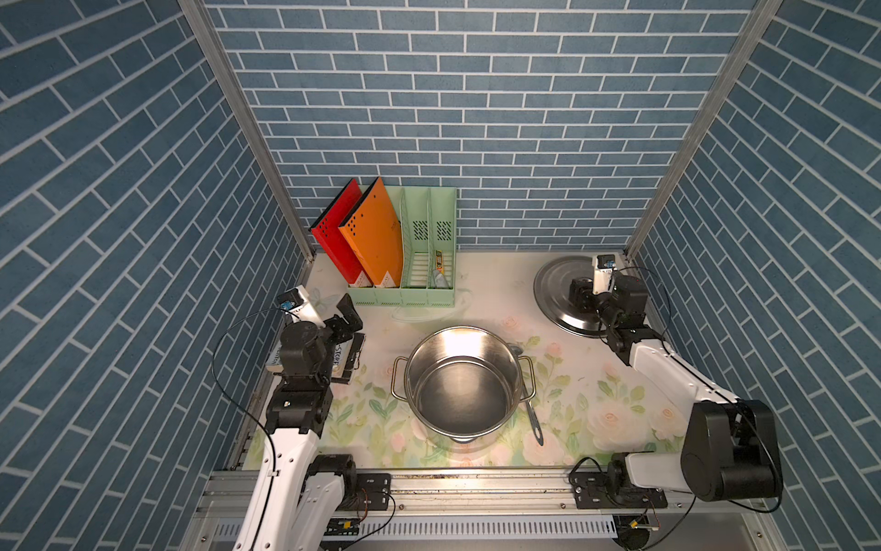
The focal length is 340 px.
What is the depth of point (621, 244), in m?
1.255
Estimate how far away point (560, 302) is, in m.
0.877
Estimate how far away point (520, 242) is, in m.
1.247
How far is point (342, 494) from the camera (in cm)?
64.4
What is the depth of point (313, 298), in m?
1.096
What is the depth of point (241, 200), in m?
0.886
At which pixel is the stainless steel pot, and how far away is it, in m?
(463, 384), 0.926 m
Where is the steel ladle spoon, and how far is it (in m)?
(536, 428), 0.840 m
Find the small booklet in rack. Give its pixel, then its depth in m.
(441, 281), 1.119 m
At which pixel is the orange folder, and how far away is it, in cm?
(370, 231), 91.7 cm
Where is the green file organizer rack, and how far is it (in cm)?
(422, 213), 106.6 cm
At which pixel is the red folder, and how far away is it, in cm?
(326, 231), 88.7 cm
